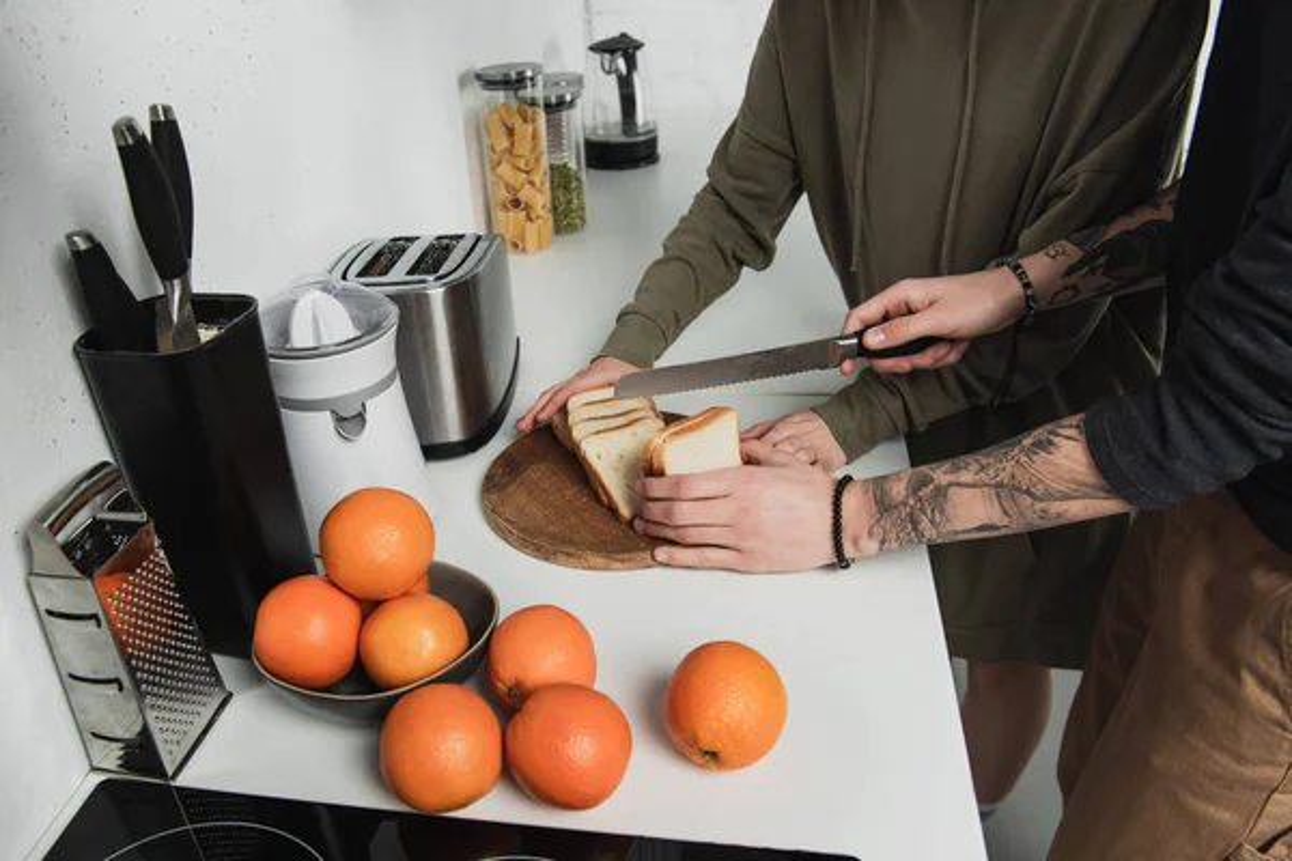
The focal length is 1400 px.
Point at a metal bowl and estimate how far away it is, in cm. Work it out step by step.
Pixel: (377, 700)
Edges: (306, 711), (496, 599)
Size in the image = √((496 - 306)² + (711 - 599)²) = 221 px
Actual size ≈ 14.2 cm
Distance = focal length × actual size / size in the image = 1400 × 14.2 / 221 = 90.0 cm
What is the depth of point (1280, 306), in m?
0.868
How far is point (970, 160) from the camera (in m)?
1.234
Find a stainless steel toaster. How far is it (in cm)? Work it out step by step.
Pixel: (446, 330)
Edges: (418, 237), (481, 444)
Size in the image = √((481 - 418)² + (444 - 237)²) = 216 px
Actual size ≈ 18.3 cm
Distance = focal length × actual size / size in the image = 1400 × 18.3 / 216 = 118.6 cm
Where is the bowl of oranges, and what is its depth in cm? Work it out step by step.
Pixel: (373, 614)
Edges: (274, 687), (446, 562)
Size in the image = √((446 - 274)² + (687 - 562)²) = 213 px
Actual size ≈ 13.6 cm
Distance = focal length × actual size / size in the image = 1400 × 13.6 / 213 = 89.4 cm
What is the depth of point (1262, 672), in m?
1.044
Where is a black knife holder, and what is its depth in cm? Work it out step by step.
Pixel: (205, 466)
Edges: (153, 302), (248, 655)
Size in the image = √((248 - 153)² + (655 - 302)²) = 366 px
Actual size ≈ 23.3 cm
Distance = focal length × actual size / size in the image = 1400 × 23.3 / 366 = 89.1 cm
